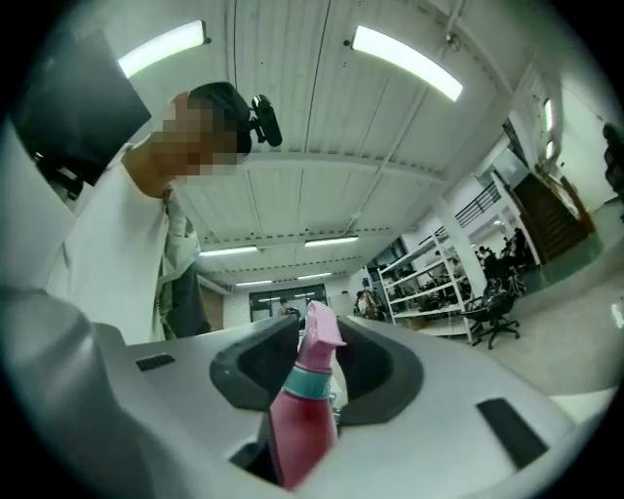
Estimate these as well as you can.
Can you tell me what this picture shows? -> A fisheye view from a gripper shows a pink spray bottle between dark jaws, with a person in a white top leaning in on the left and a large indoor workspace with shelves and chairs behind.
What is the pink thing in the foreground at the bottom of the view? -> It is a spray bottle with a trigger top.
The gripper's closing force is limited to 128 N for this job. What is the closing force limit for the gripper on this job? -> The closing force limit is 128 N.
Does the camera see the spot at (348, 225) at a greater distance than the teal collar at (314, 382)? -> yes
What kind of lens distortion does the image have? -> Strong fisheye distortion with dark corners.
